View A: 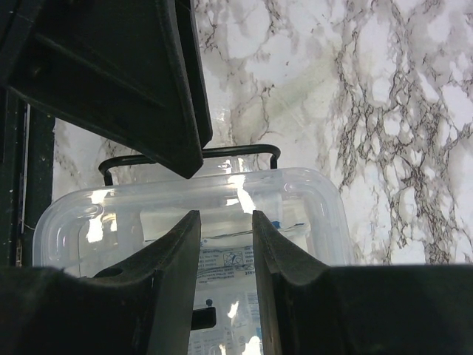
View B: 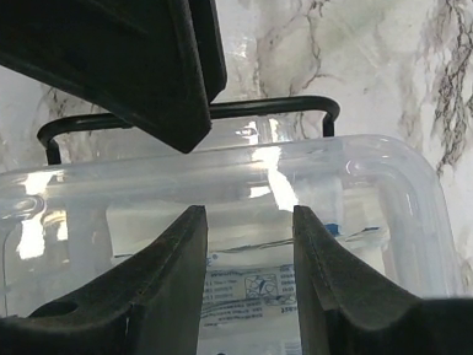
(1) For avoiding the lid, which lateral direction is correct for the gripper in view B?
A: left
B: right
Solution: B
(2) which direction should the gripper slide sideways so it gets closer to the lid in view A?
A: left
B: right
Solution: A
